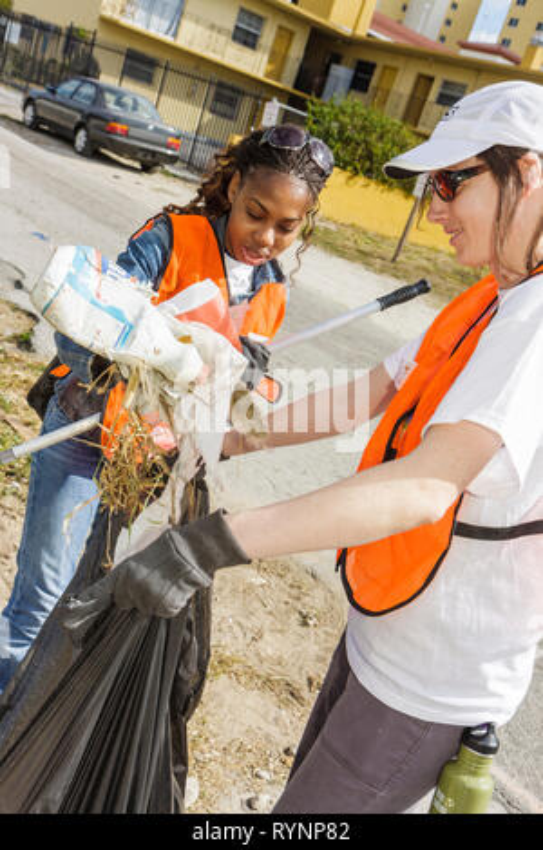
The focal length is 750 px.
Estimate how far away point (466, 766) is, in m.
1.418
